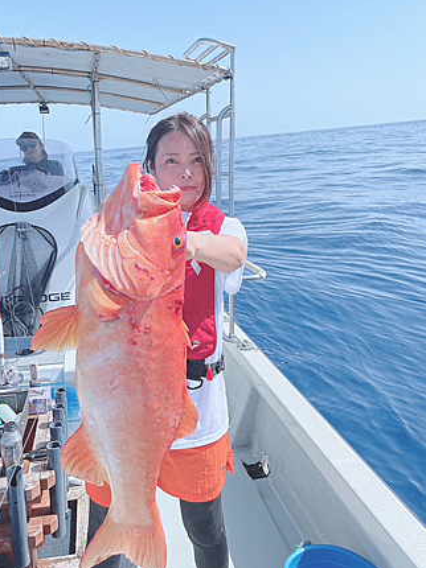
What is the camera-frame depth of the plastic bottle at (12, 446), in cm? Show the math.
Edges: (10, 421), (12, 466)
Real size parallel to the image plane ≈ 22.7 cm
Size in pixels = √((12 − 10)² + (466 − 421)²) = 45 px
Focal length ≈ 460 px
Distance from the camera = focal length × real size / size in pixels = 460 × 22.7 / 45 = 232.0 cm
